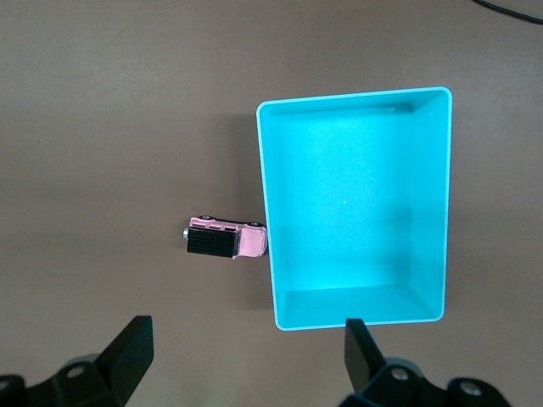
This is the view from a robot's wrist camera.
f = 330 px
farther one between the spot at [110, 366] and the spot at [418, 54]: spot at [418, 54]
